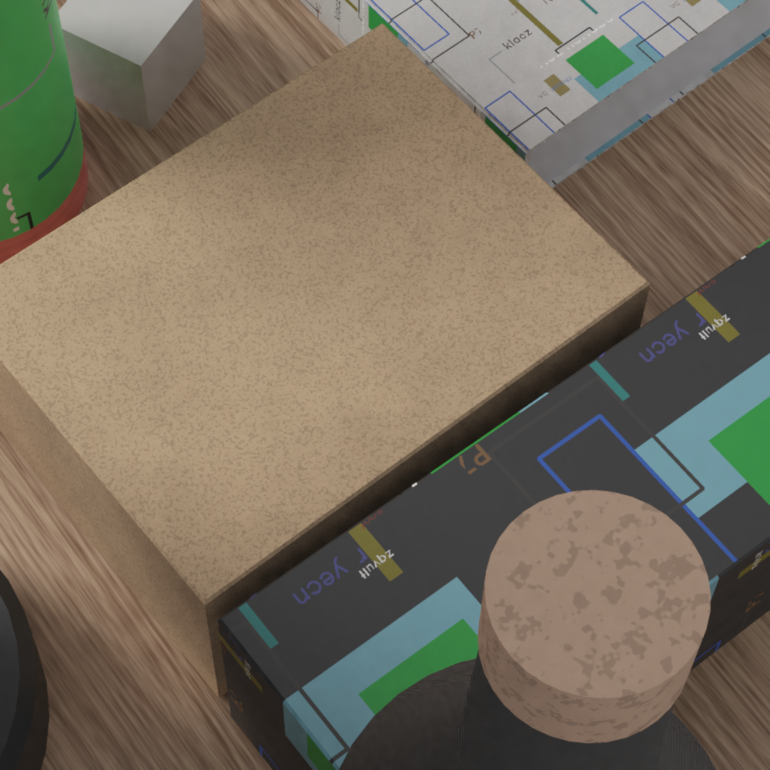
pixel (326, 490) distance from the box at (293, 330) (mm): 50
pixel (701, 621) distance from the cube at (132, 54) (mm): 422
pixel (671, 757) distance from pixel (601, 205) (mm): 351
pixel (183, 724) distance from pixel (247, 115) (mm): 176
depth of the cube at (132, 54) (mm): 652
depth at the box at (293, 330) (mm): 565
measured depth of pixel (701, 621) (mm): 272
